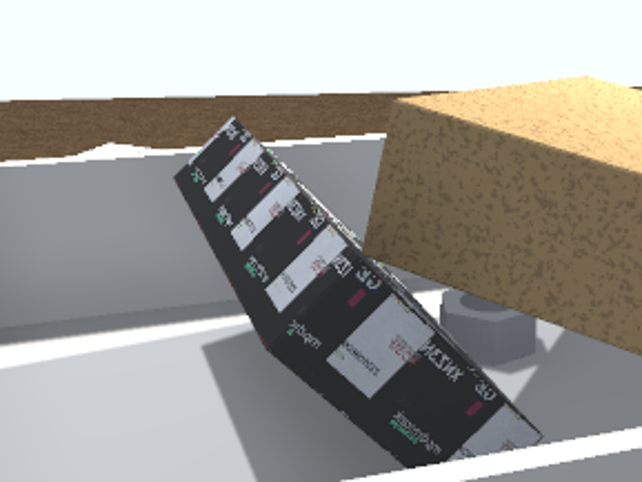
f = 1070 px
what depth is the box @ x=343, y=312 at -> It's 0.301 m away.
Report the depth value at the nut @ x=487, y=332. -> Its depth is about 0.435 m.
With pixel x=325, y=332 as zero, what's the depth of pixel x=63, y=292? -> Pixel x=63, y=292 is farther by 0.192 m.
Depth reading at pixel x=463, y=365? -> Looks like 0.317 m.
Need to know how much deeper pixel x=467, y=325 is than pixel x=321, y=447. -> By about 0.058 m.
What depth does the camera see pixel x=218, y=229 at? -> 0.387 m or so.
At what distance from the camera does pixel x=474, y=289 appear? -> That's 0.325 m.
